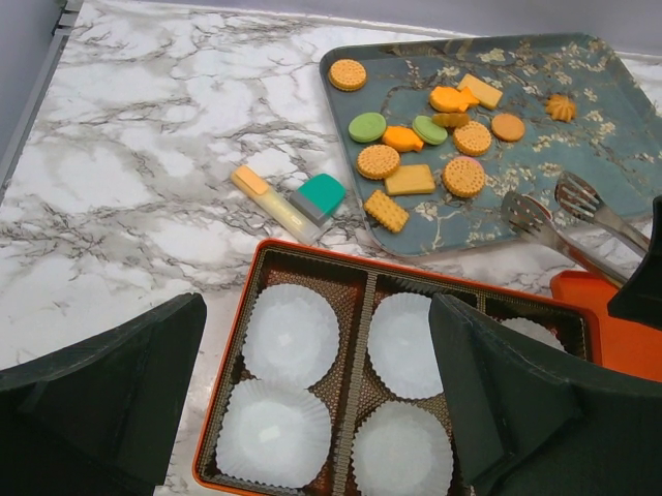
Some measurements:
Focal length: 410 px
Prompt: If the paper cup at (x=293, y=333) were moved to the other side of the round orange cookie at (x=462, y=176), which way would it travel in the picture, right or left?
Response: right

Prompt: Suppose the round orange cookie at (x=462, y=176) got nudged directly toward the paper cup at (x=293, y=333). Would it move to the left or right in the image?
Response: left

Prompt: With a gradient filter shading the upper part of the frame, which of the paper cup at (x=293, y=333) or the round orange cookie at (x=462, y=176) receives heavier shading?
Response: the round orange cookie

